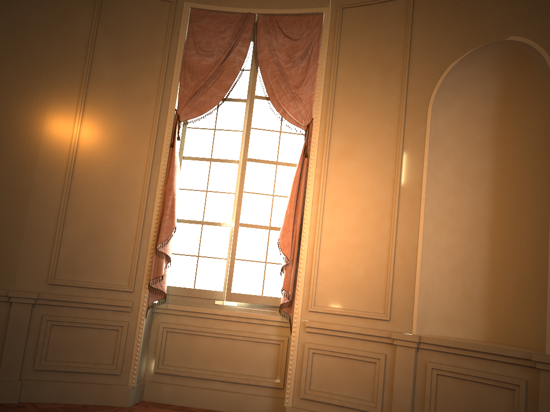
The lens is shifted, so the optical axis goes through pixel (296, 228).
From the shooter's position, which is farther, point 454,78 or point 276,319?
point 276,319

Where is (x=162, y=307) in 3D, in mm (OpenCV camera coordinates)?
(-1247, 734, 4414)

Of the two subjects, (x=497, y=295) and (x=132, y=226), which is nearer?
(x=497, y=295)

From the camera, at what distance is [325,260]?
405 centimetres

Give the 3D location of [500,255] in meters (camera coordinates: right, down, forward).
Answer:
(1.60, 0.21, 3.76)

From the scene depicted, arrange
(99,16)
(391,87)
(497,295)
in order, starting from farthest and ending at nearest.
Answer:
(99,16)
(391,87)
(497,295)

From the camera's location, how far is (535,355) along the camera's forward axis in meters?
2.96

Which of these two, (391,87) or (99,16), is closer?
(391,87)

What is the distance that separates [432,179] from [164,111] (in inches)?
98.7

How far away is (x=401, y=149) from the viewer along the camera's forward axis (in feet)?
12.8

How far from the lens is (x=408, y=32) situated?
13.3ft

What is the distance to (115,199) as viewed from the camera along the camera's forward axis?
4267mm

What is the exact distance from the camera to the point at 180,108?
446 centimetres

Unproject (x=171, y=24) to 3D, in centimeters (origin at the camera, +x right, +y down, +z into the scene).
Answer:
(-119, -194, 453)

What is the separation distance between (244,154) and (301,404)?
2271 mm

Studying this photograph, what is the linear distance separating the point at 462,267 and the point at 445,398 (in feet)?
3.42

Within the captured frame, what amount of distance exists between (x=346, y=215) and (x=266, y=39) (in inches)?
74.8

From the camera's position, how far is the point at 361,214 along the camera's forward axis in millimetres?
3997

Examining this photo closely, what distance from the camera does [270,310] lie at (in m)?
4.34

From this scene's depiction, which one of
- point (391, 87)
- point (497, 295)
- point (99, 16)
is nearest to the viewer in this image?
point (497, 295)

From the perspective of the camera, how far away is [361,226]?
3.98m

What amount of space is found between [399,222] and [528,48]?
1.58 m

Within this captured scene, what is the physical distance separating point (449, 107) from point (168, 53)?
262cm
